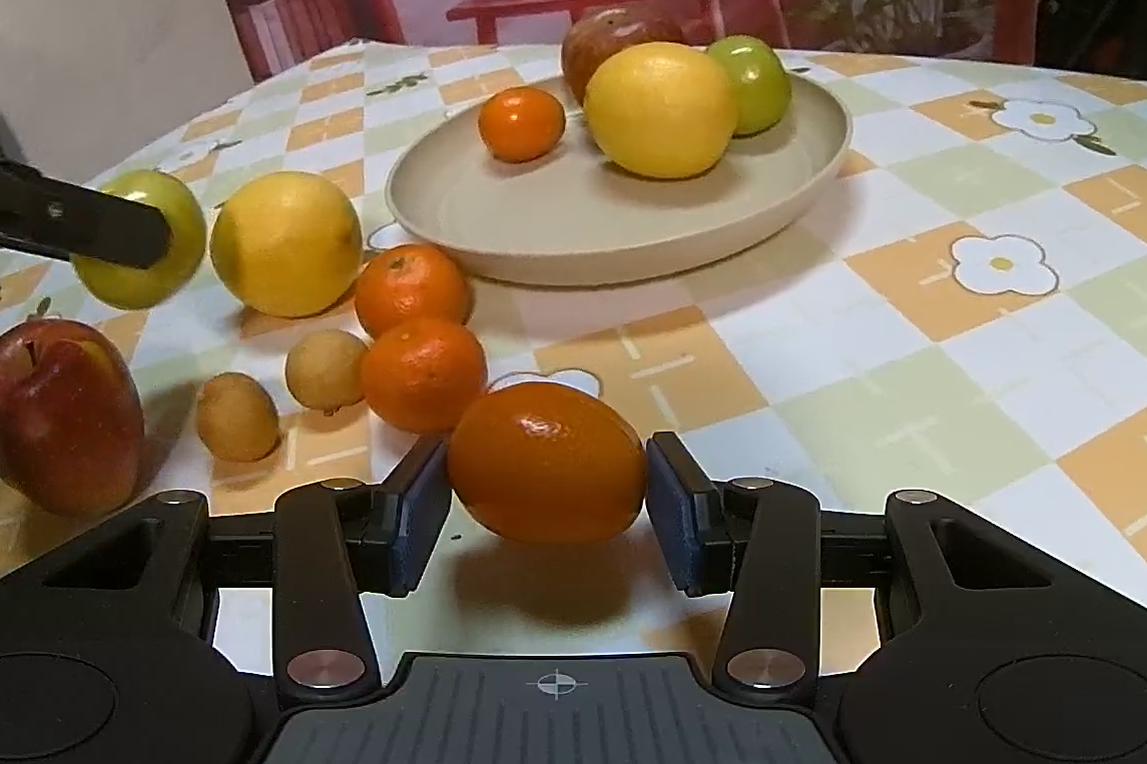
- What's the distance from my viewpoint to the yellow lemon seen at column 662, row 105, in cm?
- ~28.0 cm
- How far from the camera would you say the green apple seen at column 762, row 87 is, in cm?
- ~30.7 cm
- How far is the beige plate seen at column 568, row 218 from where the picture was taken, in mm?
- ~305 mm
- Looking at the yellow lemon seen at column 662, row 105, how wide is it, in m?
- ~0.062 m
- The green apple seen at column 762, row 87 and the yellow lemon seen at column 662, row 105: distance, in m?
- ~0.058 m
